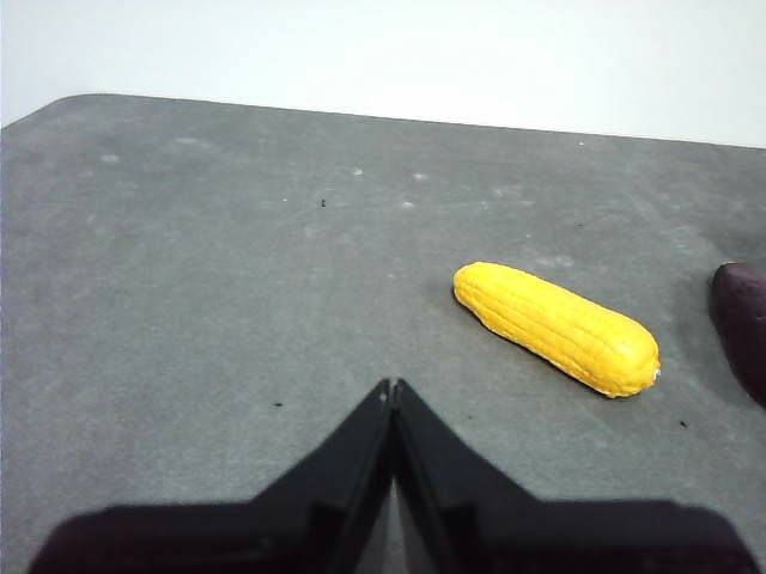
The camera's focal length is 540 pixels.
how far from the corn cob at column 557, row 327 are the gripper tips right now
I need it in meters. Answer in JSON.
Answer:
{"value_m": 0.200}
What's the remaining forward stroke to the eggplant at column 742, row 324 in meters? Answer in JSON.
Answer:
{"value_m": 0.200}
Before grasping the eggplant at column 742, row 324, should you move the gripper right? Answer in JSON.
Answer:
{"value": true}
